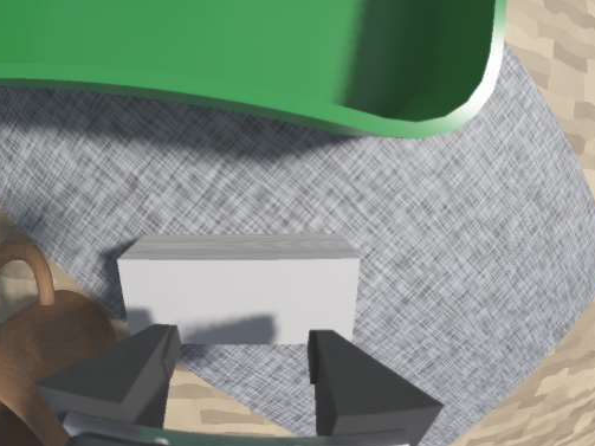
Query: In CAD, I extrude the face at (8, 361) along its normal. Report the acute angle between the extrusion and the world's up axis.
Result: 89°
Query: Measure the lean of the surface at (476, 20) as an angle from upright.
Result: 0°
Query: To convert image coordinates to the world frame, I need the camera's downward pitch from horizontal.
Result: 74°
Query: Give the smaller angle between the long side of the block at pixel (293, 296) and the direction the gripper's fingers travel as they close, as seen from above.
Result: 1°
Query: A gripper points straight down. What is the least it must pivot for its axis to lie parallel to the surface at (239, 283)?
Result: 90°
